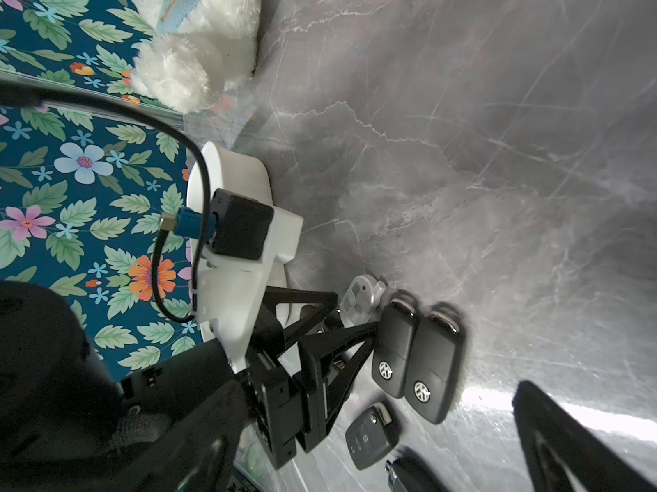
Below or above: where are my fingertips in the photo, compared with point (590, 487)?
The fingertips appear above point (590, 487) in the photo.
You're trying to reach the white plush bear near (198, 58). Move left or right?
Left, no doubt.
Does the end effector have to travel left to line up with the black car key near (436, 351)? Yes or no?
No
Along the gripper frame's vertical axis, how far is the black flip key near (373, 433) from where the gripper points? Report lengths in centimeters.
The gripper's vertical error to the black flip key near (373, 433), expressed in its own frame, is 14 centimeters down.
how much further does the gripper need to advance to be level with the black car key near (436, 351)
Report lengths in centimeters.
Roughly 7 centimeters ahead of the tips.
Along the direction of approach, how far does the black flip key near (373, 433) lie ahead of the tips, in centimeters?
7 centimeters from the fingertips.
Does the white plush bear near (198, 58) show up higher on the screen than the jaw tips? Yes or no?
Yes.
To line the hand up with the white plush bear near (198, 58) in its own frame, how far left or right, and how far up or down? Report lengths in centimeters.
It's 17 centimeters left and 12 centimeters up in the gripper's frame.
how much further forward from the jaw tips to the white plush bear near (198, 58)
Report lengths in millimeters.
256 millimeters forward.
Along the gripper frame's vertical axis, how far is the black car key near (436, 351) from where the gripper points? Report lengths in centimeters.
The gripper's vertical error to the black car key near (436, 351), expressed in its own frame, is 5 centimeters down.
